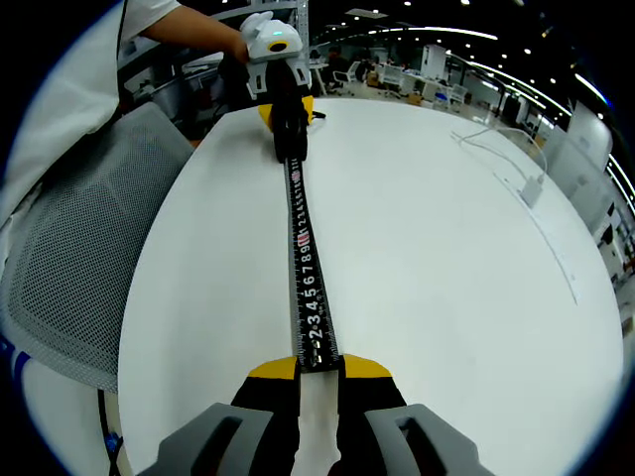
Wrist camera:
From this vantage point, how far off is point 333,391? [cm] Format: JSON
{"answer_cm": 11.2}
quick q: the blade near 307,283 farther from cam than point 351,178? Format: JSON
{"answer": false}
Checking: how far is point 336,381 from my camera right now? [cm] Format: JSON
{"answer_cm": 11.5}
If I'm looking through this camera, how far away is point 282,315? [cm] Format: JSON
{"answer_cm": 14.3}
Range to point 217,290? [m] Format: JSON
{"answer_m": 0.154}
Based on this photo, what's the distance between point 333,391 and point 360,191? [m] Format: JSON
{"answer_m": 0.192}
